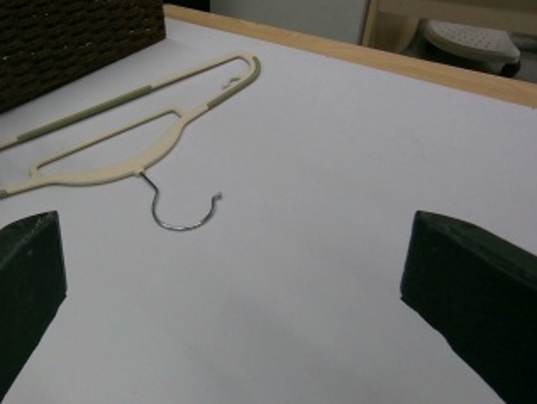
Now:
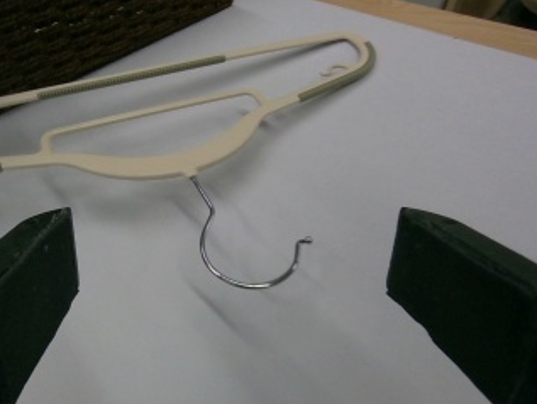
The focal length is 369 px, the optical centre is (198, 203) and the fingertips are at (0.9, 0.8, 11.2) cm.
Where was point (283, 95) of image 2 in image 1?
[197, 106]
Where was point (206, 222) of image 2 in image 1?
[154, 199]
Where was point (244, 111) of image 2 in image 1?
[171, 123]
